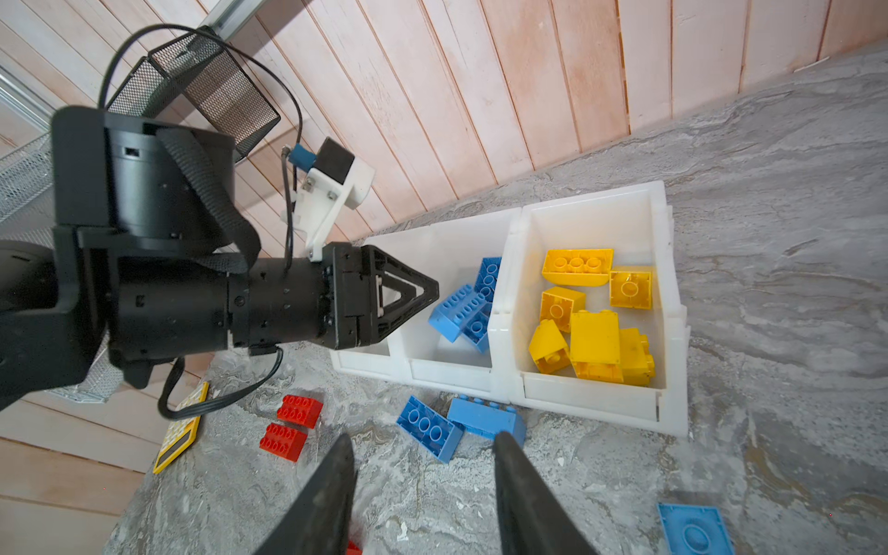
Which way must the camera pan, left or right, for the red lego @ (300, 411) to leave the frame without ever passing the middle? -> Right
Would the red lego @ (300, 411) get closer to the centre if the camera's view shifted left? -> Yes
